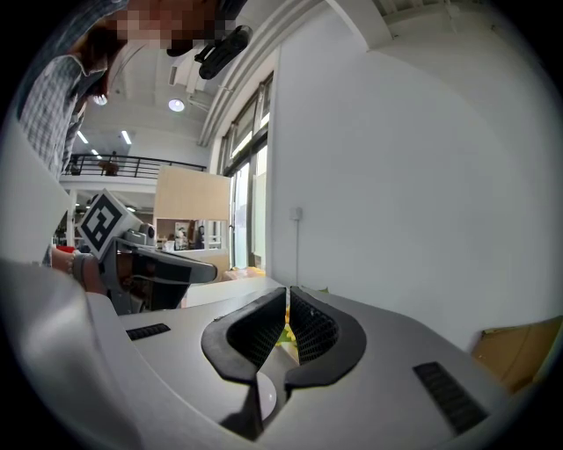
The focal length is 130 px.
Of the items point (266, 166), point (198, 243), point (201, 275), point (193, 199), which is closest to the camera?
point (201, 275)

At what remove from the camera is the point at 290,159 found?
0.975 m

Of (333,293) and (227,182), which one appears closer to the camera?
(333,293)

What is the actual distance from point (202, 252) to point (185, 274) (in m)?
1.807

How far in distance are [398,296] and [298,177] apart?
2.952 ft

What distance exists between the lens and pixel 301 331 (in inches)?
3.30

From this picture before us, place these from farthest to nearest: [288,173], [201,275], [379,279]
1. [288,173]
2. [379,279]
3. [201,275]

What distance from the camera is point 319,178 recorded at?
77.8 cm

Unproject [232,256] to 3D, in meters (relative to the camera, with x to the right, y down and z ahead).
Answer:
(-1.116, 0.682, 2.557)

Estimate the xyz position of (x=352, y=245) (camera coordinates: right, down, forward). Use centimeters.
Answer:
(32.4, 11.4, 62.0)

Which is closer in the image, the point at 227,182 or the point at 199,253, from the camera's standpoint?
the point at 199,253

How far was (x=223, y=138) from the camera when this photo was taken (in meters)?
4.110

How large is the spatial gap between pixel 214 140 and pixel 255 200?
12.830 ft

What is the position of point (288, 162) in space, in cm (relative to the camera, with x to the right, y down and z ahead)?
(1.3, -47.7, 98.7)

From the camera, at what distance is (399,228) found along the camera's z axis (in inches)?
18.10

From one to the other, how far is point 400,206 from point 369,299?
1.469 feet

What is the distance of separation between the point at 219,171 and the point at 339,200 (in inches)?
179.14

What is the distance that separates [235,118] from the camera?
10.939 ft

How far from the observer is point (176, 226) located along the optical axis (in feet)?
11.688

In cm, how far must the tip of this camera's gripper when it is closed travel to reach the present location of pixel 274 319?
2.9

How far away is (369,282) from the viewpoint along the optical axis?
21.19 inches

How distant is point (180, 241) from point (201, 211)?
3.087m

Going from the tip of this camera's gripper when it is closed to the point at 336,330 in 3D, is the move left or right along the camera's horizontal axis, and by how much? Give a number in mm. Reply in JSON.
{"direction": "right", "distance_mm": 32}

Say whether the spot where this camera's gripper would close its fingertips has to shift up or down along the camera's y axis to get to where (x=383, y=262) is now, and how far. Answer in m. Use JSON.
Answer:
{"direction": "down", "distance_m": 0.122}

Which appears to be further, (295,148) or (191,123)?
(191,123)

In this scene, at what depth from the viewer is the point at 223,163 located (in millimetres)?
3871

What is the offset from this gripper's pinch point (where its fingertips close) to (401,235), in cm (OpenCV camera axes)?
(48.4, 0.2, 34.6)
